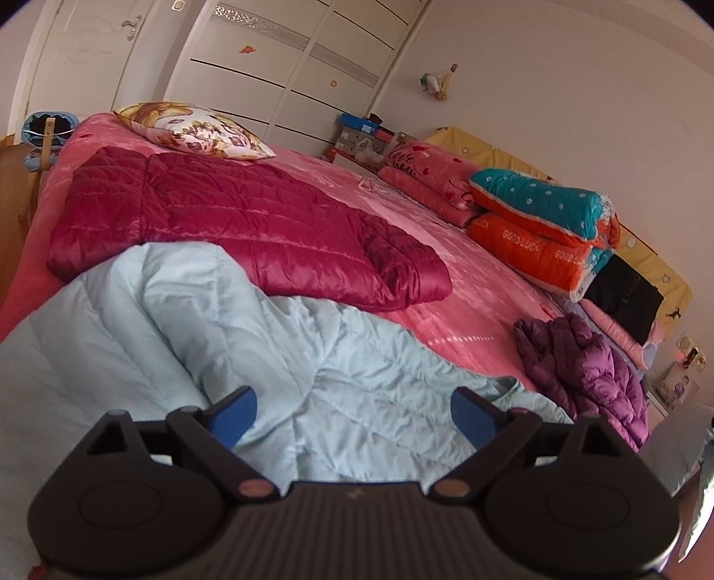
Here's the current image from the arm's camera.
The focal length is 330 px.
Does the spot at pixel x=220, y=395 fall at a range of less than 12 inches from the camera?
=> yep
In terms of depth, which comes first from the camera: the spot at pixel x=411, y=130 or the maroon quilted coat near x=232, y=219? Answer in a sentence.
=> Out of the spot at pixel x=411, y=130 and the maroon quilted coat near x=232, y=219, closest to the camera is the maroon quilted coat near x=232, y=219.
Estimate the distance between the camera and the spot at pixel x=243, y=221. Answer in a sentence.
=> The camera is separated from the spot at pixel x=243, y=221 by 11.1 inches.
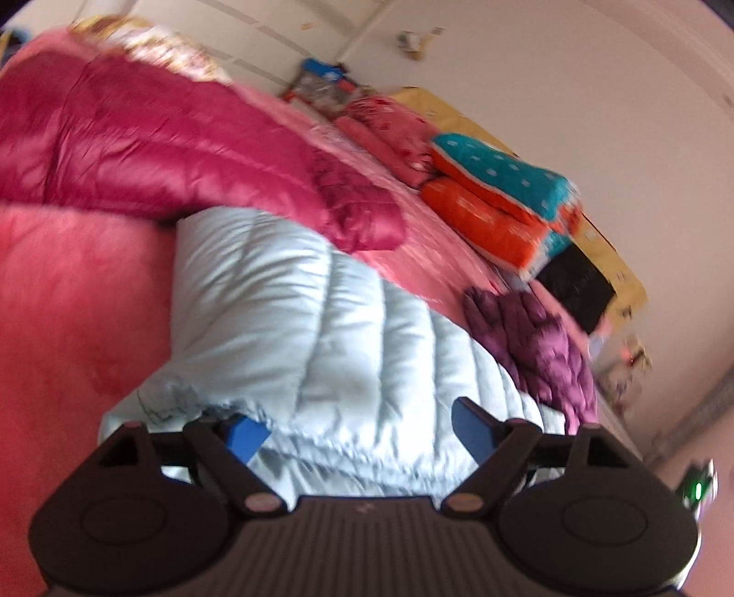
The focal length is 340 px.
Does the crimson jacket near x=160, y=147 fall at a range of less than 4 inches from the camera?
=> nope
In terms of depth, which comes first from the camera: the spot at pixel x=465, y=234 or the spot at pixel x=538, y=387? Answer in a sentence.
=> Out of the spot at pixel x=465, y=234 and the spot at pixel x=538, y=387, closest to the camera is the spot at pixel x=538, y=387.
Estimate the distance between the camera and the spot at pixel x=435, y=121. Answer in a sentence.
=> The camera is separated from the spot at pixel x=435, y=121 by 65.4 inches.
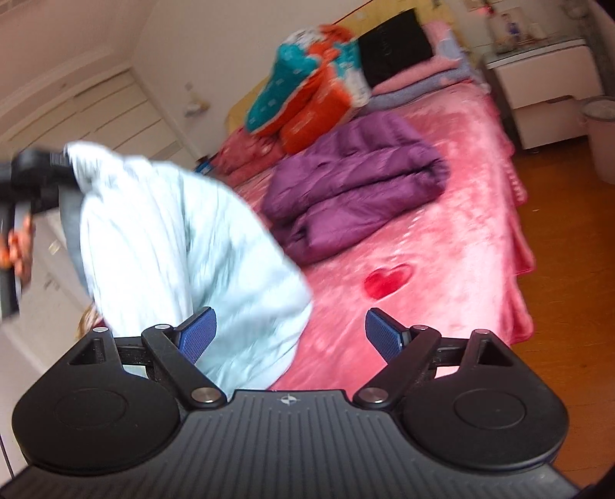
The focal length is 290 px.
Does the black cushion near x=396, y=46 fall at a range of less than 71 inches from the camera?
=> yep
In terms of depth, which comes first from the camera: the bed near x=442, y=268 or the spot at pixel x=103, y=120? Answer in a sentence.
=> Out of the bed near x=442, y=268 and the spot at pixel x=103, y=120, closest to the camera is the bed near x=442, y=268.
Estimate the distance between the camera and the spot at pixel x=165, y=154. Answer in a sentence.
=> The camera is separated from the spot at pixel x=165, y=154 by 98.7 inches.
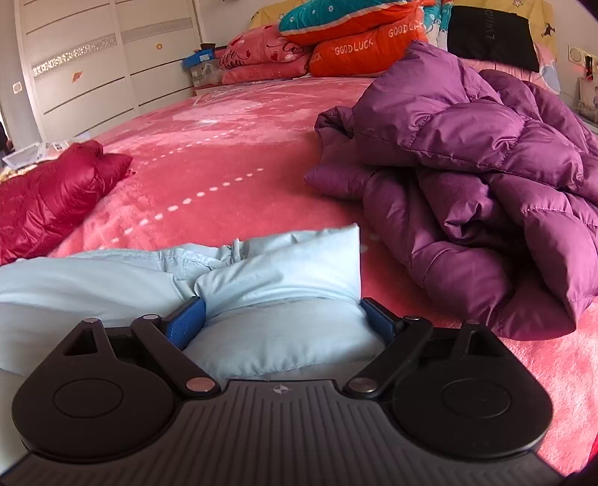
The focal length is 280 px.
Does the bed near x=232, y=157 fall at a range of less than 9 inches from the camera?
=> nope
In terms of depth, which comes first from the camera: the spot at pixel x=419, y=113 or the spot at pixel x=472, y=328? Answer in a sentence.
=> Out of the spot at pixel x=419, y=113 and the spot at pixel x=472, y=328, closest to the camera is the spot at pixel x=472, y=328.
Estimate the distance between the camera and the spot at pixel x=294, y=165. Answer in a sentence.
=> The camera is separated from the spot at pixel x=294, y=165 by 14.4 inches.
